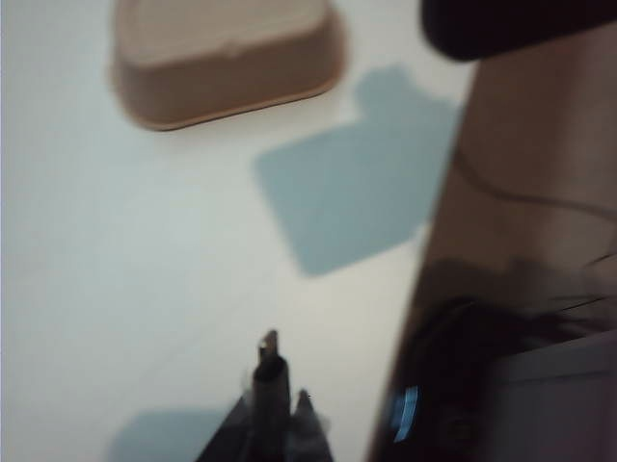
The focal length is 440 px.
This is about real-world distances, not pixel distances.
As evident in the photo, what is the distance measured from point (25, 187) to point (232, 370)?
8.11 inches

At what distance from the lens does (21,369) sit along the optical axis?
0.29 metres

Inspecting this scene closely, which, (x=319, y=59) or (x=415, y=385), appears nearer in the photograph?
(x=319, y=59)

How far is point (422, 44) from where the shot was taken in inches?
14.72

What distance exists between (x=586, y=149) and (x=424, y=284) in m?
0.61

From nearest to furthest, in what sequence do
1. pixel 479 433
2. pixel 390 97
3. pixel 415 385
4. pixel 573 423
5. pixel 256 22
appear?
pixel 256 22, pixel 390 97, pixel 573 423, pixel 479 433, pixel 415 385

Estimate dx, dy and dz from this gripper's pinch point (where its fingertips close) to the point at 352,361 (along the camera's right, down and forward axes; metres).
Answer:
(0.034, 0.051, 0.204)

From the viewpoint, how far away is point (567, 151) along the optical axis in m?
1.21

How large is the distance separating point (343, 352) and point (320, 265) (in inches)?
2.49

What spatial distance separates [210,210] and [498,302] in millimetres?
947

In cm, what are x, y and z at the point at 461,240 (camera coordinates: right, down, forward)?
(37.2, 2.0, 112.9)

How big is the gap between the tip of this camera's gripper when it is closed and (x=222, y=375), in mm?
212

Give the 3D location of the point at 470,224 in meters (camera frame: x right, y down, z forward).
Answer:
(0.401, -0.020, 1.142)

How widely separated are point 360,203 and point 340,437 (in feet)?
0.54

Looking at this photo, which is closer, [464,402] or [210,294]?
[210,294]

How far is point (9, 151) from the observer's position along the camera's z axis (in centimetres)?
33.5

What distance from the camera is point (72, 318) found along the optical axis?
298mm

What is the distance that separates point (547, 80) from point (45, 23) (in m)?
1.29

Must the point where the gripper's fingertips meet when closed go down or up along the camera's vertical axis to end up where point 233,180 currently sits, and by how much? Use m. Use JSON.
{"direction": "up", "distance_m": 0.078}

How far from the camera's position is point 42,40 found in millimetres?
366

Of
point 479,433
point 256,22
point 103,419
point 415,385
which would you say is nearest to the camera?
point 103,419

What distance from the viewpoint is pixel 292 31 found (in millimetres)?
311

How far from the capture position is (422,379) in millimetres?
928

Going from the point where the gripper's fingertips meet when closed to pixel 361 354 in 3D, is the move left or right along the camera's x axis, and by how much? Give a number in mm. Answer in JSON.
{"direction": "right", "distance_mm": 40}

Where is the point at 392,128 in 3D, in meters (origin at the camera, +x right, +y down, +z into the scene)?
(0.061, -0.083, 0.351)

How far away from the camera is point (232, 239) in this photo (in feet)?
1.05
